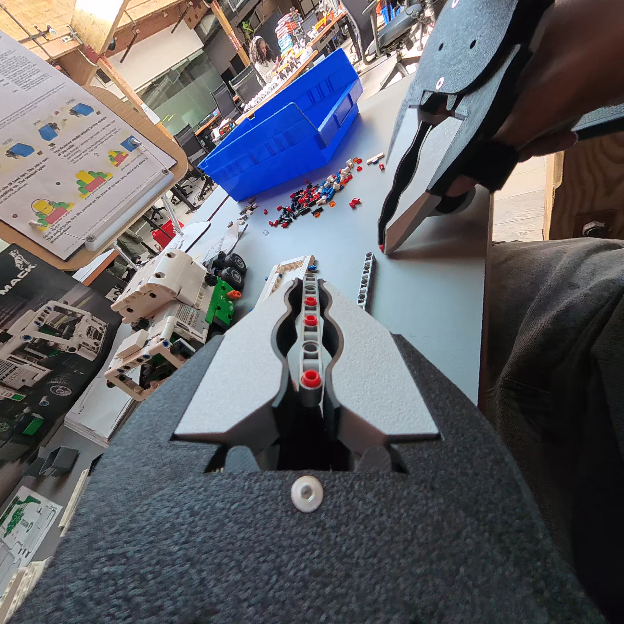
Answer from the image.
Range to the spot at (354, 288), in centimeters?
23.1 cm
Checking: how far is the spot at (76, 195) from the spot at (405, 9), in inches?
135.8 in
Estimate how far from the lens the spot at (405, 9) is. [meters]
2.398 m
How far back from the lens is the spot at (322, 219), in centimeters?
33.8 cm
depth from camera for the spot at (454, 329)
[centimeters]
16.2 cm
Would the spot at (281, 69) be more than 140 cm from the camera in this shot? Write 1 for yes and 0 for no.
1
